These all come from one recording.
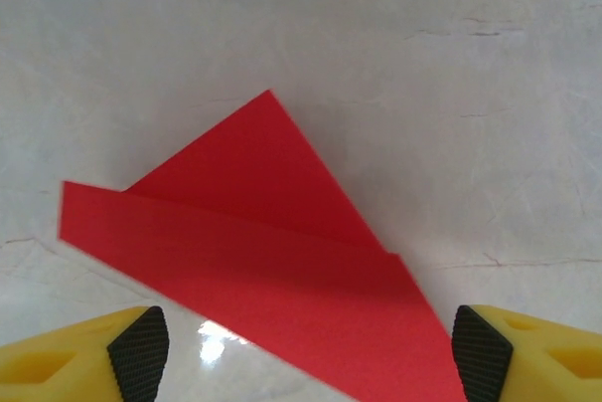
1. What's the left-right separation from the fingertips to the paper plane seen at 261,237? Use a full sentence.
The side-to-side move that centers the gripper on the paper plane seen at 261,237 is 1.5 cm to the left.
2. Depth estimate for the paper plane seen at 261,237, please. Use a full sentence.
The camera is separated from the paper plane seen at 261,237 by 12.7 cm.
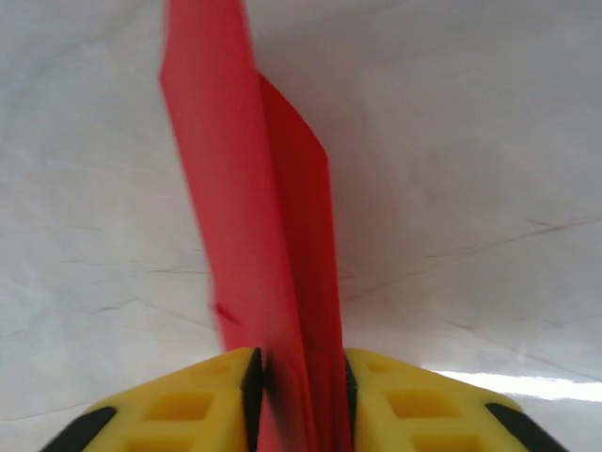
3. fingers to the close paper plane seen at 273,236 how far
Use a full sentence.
The gap from the gripper tips to the close paper plane seen at 273,236 is around 4.2 cm.
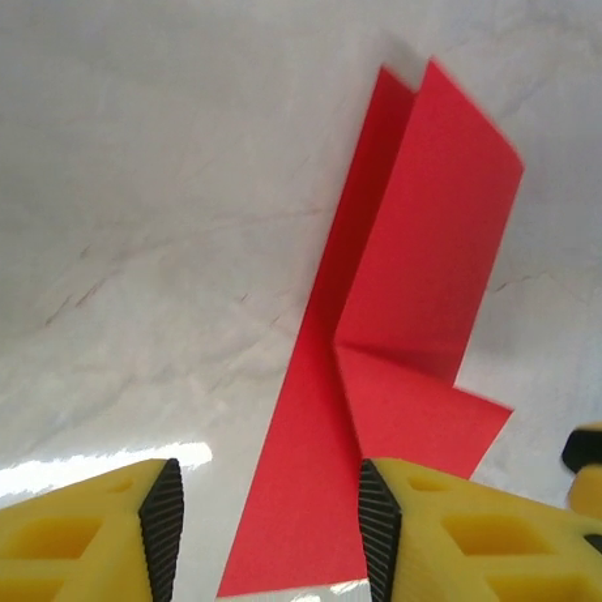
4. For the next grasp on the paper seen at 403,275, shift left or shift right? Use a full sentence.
To line up with the paper seen at 403,275, the gripper must shift right.
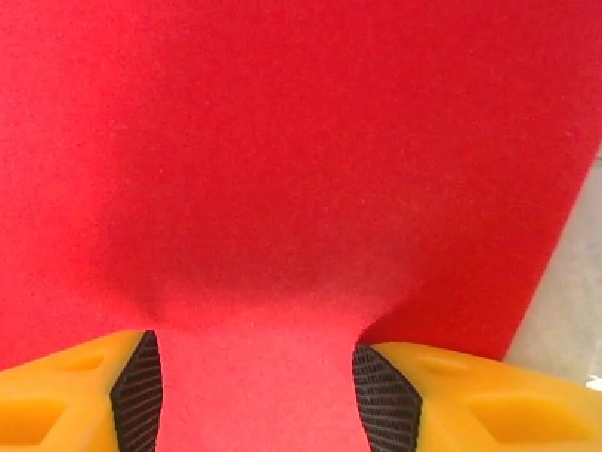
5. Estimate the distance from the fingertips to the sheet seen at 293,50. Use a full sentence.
From the fingertips, the distance to the sheet seen at 293,50 comes to 5.1 cm.
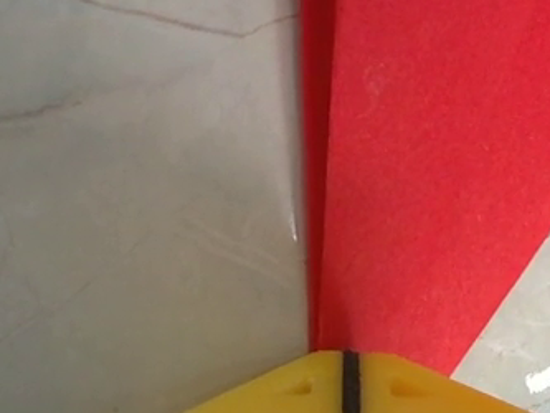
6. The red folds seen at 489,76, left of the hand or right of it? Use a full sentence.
To center on the red folds seen at 489,76, the arm must translate right.
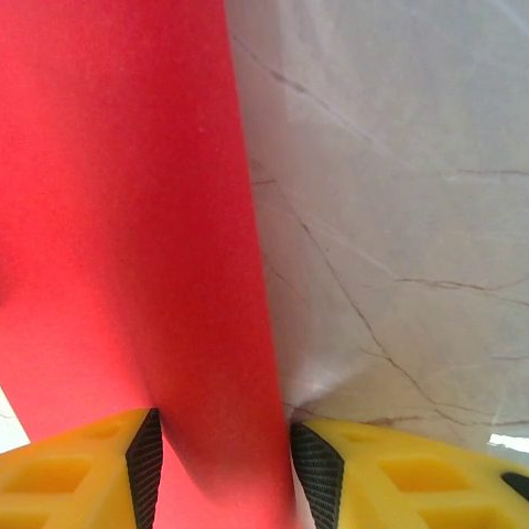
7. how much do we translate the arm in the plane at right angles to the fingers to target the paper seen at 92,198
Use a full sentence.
Along its own axes, the gripper should go toward the paper seen at 92,198 by 2.6 cm to the left and 4.9 cm up.
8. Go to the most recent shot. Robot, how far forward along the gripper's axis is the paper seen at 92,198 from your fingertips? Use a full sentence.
In the gripper's forward direction, the gap from the tips to the paper seen at 92,198 measures 0.6 cm.
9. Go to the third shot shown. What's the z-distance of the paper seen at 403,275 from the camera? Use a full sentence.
From the lens, the paper seen at 403,275 is about 19.9 cm away.
